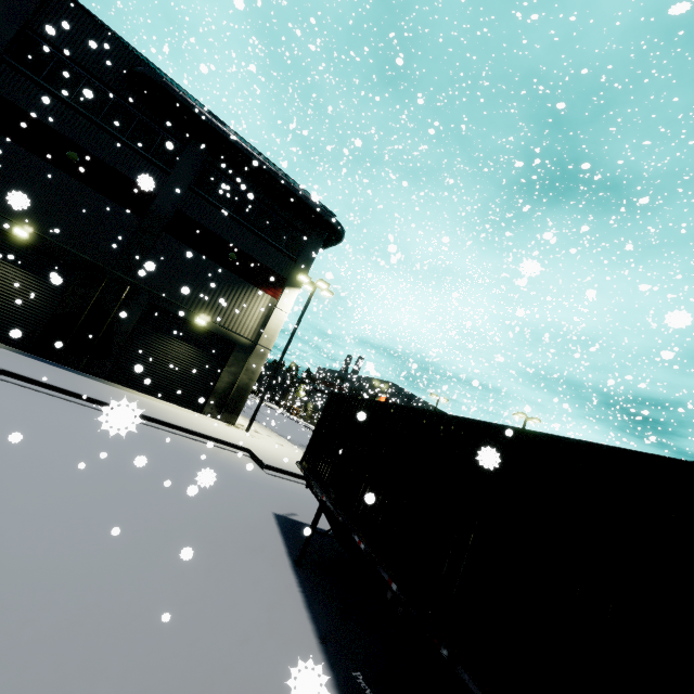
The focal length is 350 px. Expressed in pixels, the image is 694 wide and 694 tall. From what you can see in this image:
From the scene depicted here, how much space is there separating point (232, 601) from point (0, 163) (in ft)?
64.7

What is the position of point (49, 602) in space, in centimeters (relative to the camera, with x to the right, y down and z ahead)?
(-316, 271, 369)

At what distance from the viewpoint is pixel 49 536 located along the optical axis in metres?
4.69

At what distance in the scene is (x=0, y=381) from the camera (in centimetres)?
1054

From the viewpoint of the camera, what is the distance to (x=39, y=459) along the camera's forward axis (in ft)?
22.1

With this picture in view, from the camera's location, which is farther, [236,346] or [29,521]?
[236,346]

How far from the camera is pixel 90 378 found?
15.5 metres

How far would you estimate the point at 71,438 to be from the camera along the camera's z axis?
844 cm

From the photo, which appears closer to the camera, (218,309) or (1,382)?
(1,382)

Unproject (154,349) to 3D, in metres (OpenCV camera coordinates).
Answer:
(-10.17, 0.14, 18.33)

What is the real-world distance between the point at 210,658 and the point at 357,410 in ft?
15.7

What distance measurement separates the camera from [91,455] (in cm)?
793

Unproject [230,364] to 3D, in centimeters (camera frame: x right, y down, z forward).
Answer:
(-678, 104, 2017)

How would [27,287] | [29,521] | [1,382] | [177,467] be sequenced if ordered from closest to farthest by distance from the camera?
[29,521]
[177,467]
[1,382]
[27,287]

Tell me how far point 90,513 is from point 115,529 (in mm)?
946

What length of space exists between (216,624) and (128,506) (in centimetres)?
312

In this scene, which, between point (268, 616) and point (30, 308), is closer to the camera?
point (268, 616)

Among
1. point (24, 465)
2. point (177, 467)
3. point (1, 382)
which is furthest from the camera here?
point (1, 382)

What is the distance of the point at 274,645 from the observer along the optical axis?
4.48 m

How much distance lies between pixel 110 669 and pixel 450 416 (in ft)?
14.6

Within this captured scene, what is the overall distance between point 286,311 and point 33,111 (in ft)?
47.0

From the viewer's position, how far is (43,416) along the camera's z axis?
9.10 m

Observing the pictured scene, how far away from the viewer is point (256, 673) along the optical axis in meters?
3.92
